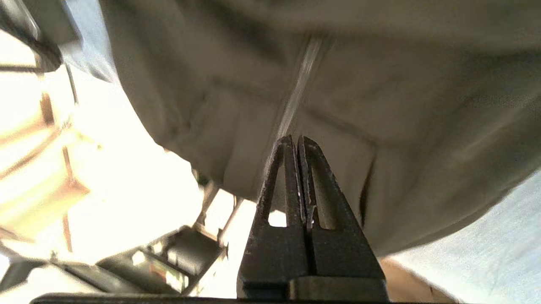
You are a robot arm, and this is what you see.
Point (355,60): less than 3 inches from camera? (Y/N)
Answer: N.
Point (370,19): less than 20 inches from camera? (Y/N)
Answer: Y.
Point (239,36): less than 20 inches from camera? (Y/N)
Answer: Y.
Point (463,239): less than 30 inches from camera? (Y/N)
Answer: Y.
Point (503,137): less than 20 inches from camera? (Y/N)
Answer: Y.
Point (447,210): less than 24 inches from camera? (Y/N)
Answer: Y.
